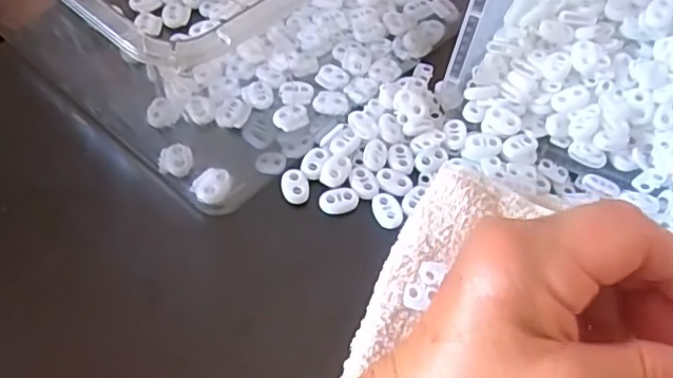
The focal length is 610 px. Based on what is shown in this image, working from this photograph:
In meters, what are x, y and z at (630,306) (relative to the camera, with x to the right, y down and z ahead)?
(0.110, 0.044, 0.227)

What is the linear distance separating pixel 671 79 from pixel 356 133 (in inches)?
7.50

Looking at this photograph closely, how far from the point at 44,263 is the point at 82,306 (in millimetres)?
36

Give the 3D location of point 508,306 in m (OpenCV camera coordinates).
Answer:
(0.051, 0.035, 0.179)

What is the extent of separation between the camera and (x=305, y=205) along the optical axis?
351mm

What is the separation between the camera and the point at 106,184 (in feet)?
1.17

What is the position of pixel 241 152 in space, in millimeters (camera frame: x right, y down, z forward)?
(-57, -22, 362)

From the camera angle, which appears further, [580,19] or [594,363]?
[580,19]

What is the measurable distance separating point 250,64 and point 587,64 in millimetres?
213

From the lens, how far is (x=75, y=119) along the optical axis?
37.5cm

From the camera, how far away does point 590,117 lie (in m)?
0.36

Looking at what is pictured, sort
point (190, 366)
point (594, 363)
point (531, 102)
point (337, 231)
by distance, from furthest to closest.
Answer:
point (531, 102), point (337, 231), point (190, 366), point (594, 363)

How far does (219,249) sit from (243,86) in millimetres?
120

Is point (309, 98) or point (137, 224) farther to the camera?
point (309, 98)

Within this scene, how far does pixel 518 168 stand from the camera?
0.36m

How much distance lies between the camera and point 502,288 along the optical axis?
0.18 m

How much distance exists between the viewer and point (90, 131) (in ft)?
1.23

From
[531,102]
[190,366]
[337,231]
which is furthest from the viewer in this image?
[531,102]

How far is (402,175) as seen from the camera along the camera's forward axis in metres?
0.36

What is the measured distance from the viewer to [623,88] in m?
0.37

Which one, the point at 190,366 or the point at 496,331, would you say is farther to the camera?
the point at 190,366

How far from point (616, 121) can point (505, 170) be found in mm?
70

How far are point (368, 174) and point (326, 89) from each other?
74mm
